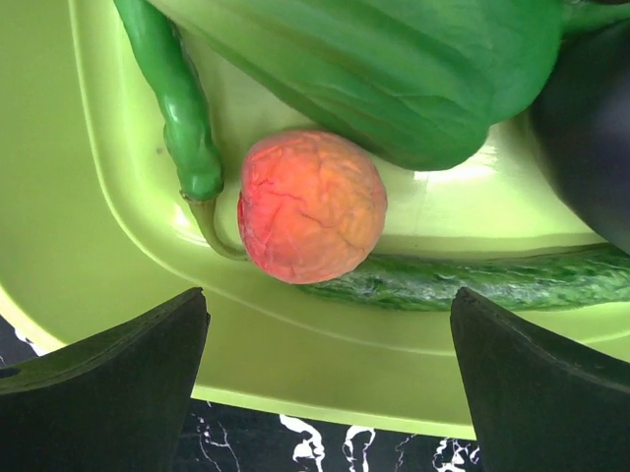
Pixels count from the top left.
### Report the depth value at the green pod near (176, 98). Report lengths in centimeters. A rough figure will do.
17 cm.

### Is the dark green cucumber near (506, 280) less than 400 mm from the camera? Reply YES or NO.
YES.

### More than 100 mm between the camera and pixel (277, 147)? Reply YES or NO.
YES.

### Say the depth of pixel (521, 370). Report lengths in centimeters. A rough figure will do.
9 cm.

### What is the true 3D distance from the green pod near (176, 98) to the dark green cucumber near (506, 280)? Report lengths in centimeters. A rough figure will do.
17 cm.

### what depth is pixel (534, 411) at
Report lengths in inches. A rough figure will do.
3 in.

